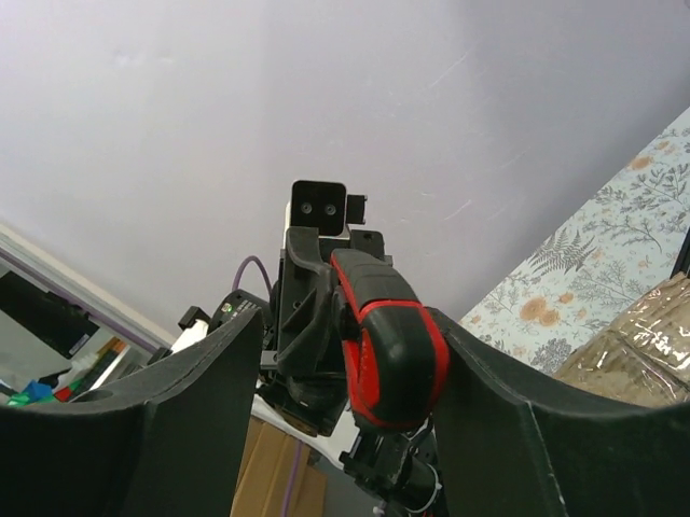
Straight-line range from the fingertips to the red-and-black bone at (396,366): 5.6 cm.
